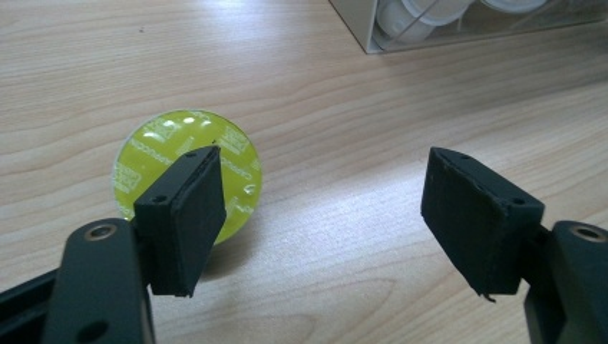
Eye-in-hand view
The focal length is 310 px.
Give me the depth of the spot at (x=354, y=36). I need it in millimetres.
I'd estimate 235 millimetres.
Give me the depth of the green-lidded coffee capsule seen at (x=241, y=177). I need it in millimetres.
I'd estimate 122 millimetres.
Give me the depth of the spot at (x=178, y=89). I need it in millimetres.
I'd estimate 187 millimetres.
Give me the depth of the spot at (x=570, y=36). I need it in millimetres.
I'd estimate 270 millimetres.
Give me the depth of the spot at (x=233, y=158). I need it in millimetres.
I'd estimate 122 millimetres.
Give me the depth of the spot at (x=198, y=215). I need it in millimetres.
I'd estimate 82 millimetres.
